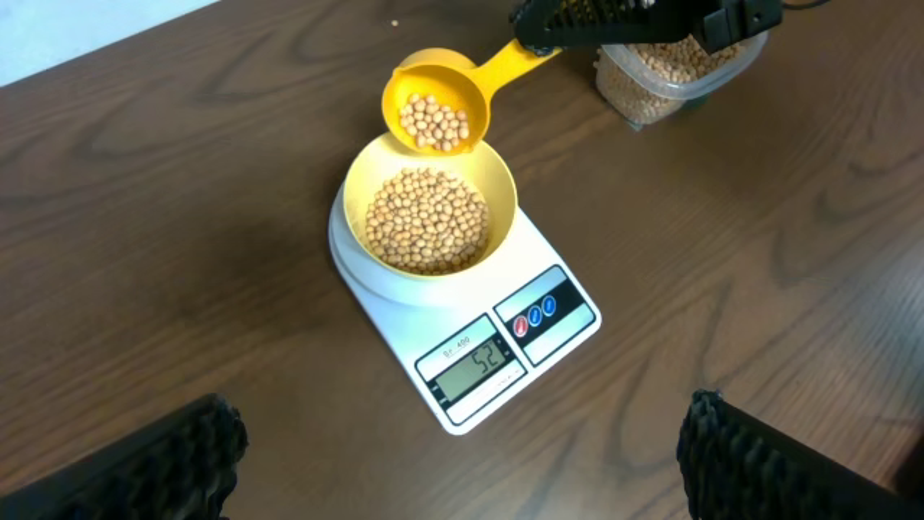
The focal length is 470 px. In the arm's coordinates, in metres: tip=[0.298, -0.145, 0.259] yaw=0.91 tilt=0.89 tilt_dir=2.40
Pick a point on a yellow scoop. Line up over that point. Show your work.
Yellow scoop: at (438, 72)
Spot straight below the gripper: (424, 460)
Gap right in the image ≈ -0.007 m, after correcting for the viewing angle (in raw pixels, the point is right of the landing spot)
Gap up in the image ≈ 0.196 m
Image right, in the arm's axes = (cos(yaw), sin(yaw)) = (cos(0.91), sin(0.91)) = (0.614, 0.790)
Image up, in the arm's axes = (-sin(yaw), cos(yaw)) = (-0.790, 0.614)
Move = gap right * image right + gap up * image up = -0.007 * (0.614, 0.790) + 0.196 * (-0.790, 0.614) = (-0.159, 0.115) m
New position = tip + move = (0.298, -0.145) + (-0.159, 0.115) = (0.139, -0.030) m
Length of the move = sqrt((-0.159)^2 + 0.115^2) = 0.196 m
Lined up already (within 0.02 m)? 0.196 >= 0.02, so no
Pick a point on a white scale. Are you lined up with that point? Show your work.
White scale: at (477, 332)
Spot straight below the gripper: (424, 460)
Gap right in the image ≈ 0.035 m
Gap up in the image ≈ 0.089 m
Image right, in the arm's axes = (cos(yaw), sin(yaw)) = (cos(0.91), sin(0.91)) = (0.614, 0.790)
Image up, in the arm's axes = (-sin(yaw), cos(yaw)) = (-0.790, 0.614)
Move = gap right * image right + gap up * image up = 0.035 * (0.614, 0.790) + 0.089 * (-0.790, 0.614) = (-0.049, 0.082) m
New position = tip + move = (0.298, -0.145) + (-0.049, 0.082) = (0.249, -0.063) m
Length of the move = sqrt((-0.049)^2 + 0.082^2) = 0.096 m
Lined up (within 0.02 m)? 0.096 >= 0.02, so no
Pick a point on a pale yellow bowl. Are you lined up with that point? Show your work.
Pale yellow bowl: at (383, 158)
Spot straight below the gripper: (424, 460)
Gap right in the image ≈ -0.042 m
Gap up in the image ≈ 0.202 m
Image right, in the arm's axes = (cos(yaw), sin(yaw)) = (cos(0.91), sin(0.91)) = (0.614, 0.790)
Image up, in the arm's axes = (-sin(yaw), cos(yaw)) = (-0.790, 0.614)
Move = gap right * image right + gap up * image up = -0.042 * (0.614, 0.790) + 0.202 * (-0.790, 0.614) = (-0.185, 0.091) m
New position = tip + move = (0.298, -0.145) + (-0.185, 0.091) = (0.113, -0.054) m
Length of the move = sqrt((-0.185)^2 + 0.091^2) = 0.206 m
Lined up (within 0.02 m)? 0.206 >= 0.02, so no
